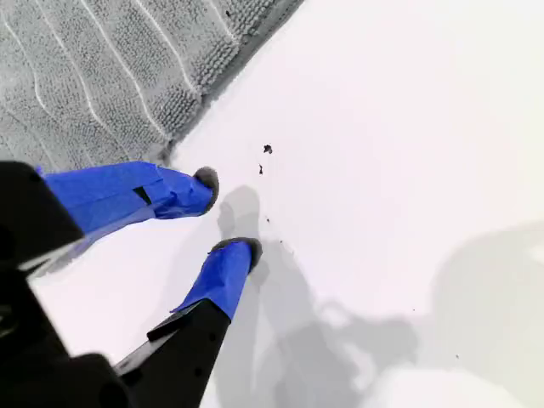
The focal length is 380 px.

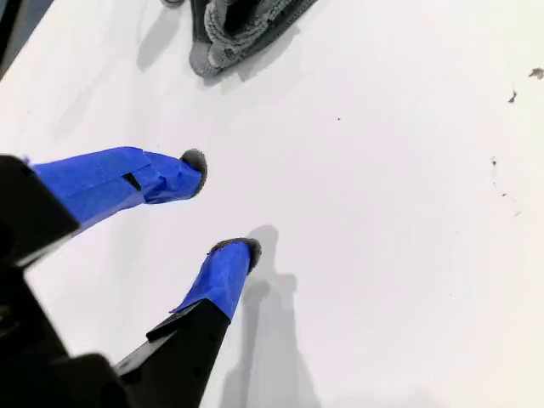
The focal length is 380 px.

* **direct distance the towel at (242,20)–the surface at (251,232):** 101 millimeters
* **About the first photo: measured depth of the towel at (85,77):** 192 millimeters
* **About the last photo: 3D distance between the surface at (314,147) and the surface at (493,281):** 78 millimeters
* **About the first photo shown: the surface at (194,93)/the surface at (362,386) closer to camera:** The surface at (362,386)
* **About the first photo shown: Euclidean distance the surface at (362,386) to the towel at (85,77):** 188 millimeters
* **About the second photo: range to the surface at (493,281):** 102 millimeters
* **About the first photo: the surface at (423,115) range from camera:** 127 millimeters
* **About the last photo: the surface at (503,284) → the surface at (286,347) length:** 72 millimeters
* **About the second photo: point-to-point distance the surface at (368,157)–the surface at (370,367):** 68 millimeters
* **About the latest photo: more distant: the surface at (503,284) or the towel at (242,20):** The towel at (242,20)
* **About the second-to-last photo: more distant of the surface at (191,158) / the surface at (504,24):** The surface at (191,158)
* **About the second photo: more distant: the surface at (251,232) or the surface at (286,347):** The surface at (251,232)
